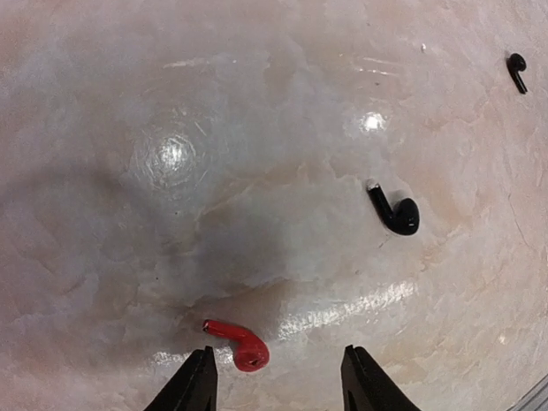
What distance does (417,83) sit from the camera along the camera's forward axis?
154mm

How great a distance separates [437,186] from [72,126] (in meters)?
0.187

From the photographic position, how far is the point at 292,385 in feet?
0.456

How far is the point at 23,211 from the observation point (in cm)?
11.1

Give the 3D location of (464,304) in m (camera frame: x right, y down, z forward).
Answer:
(0.119, 0.061, 0.163)

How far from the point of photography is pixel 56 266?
0.378ft

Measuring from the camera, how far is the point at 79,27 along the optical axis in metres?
0.115

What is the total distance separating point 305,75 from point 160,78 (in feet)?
0.220

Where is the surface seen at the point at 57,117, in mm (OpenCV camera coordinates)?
(-98, -40, 115)

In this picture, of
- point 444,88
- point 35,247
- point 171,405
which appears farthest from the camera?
point 444,88

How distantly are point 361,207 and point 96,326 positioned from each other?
137 mm

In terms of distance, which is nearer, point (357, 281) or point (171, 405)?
point (171, 405)

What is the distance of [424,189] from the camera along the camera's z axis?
15.4cm

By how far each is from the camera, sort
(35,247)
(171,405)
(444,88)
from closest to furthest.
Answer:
(171,405) → (35,247) → (444,88)

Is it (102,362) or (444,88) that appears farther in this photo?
(444,88)

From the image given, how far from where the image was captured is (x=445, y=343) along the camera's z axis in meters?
0.160

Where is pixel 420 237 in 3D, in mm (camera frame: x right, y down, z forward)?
(78, 17, 154)

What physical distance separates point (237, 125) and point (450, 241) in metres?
0.132

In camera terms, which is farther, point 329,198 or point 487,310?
point 487,310

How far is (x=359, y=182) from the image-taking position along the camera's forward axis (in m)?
0.146

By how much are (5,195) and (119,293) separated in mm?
74

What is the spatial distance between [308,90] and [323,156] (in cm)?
3.2

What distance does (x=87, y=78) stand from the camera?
0.386ft
